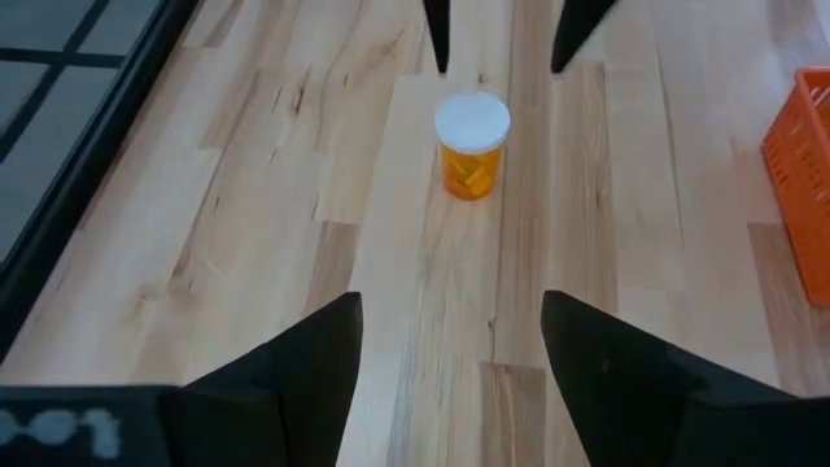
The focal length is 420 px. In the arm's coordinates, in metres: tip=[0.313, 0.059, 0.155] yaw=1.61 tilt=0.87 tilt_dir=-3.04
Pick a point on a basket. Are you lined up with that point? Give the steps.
Basket: at (796, 142)
Where the gripper would land if it went straight down: (457, 404)
Offset right in the picture ≈ 0.224 m
Offset up in the picture ≈ 0.145 m
Picture right, in the arm's axes = (cos(yaw), sin(yaw)) = (cos(1.61), sin(1.61)) = (-0.039, 0.999)
Picture up, in the arm's axes = (-sin(yaw), cos(yaw)) = (-0.999, -0.039)
Move = offset right * picture right + offset up * picture up = 0.224 * (-0.039, 0.999) + 0.145 * (-0.999, -0.039) = (-0.154, 0.218) m
Goal = tip + move = (0.313, 0.059) + (-0.154, 0.218) = (0.159, 0.277) m
Distance to move = sqrt((-0.154)^2 + 0.218^2) = 0.267 m
Lined up (within 0.02 m)? 0.267 >= 0.02, so no
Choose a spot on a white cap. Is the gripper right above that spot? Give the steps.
White cap: at (471, 116)
Where the gripper would land if it went straight down: (457, 404)
Offset right in the picture ≈ 0.017 m
Offset up in the picture ≈ 0.154 m
Picture right, in the arm's axes = (cos(yaw), sin(yaw)) = (cos(1.61), sin(1.61)) = (-0.039, 0.999)
Picture up, in the arm's axes = (-sin(yaw), cos(yaw)) = (-0.999, -0.039)
Move = offset right * picture right + offset up * picture up = 0.017 * (-0.039, 0.999) + 0.154 * (-0.999, -0.039) = (-0.155, 0.011) m
Goal = tip + move = (0.313, 0.059) + (-0.155, 0.011) = (0.158, 0.070) m
Distance to move = sqrt((-0.155)^2 + 0.011^2) = 0.155 m
Lined up (within 0.02 m)? 0.155 >= 0.02, so no
